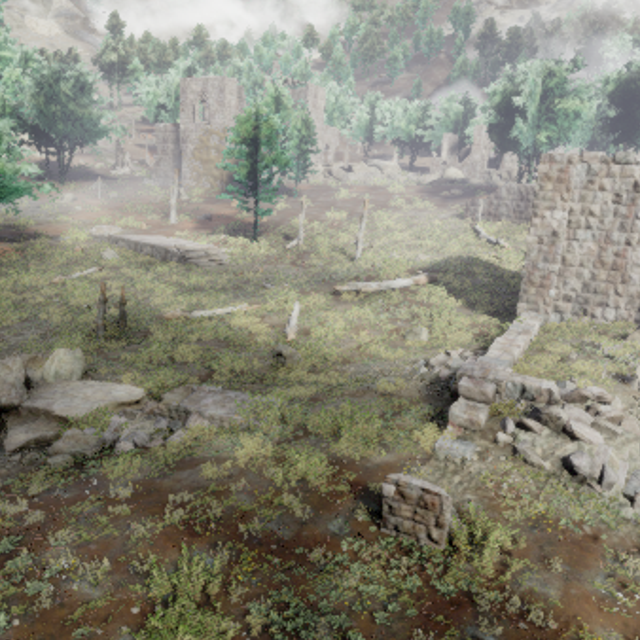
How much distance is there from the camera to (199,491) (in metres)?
12.5

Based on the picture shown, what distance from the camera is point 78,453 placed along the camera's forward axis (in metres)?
14.8

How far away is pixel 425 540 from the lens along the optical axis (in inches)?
443

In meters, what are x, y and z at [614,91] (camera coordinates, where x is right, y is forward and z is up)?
(23.66, 50.08, 18.07)

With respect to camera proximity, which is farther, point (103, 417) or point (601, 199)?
point (601, 199)

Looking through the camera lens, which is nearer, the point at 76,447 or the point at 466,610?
the point at 466,610

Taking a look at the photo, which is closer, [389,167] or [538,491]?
[538,491]

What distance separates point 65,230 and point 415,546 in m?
48.4

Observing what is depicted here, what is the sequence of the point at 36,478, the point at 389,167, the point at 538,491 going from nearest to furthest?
the point at 538,491 → the point at 36,478 → the point at 389,167

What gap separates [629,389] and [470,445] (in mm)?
6354

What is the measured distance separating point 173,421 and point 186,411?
1.63 feet

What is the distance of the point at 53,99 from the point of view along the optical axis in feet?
232

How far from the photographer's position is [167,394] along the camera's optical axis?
738 inches

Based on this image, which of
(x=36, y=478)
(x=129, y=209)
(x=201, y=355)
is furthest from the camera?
(x=129, y=209)

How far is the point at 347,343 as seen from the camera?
23474 millimetres

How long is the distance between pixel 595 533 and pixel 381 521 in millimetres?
4332

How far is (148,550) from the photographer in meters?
10.6

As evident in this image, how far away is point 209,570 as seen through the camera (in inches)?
410

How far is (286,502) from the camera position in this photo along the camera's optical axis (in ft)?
39.7

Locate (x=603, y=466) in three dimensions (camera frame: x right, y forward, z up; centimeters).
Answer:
(617, 1286, -324)

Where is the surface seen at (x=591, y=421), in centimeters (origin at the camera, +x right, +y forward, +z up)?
(645, 1410, -245)

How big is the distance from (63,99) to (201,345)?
198 ft

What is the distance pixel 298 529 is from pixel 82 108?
70750 millimetres
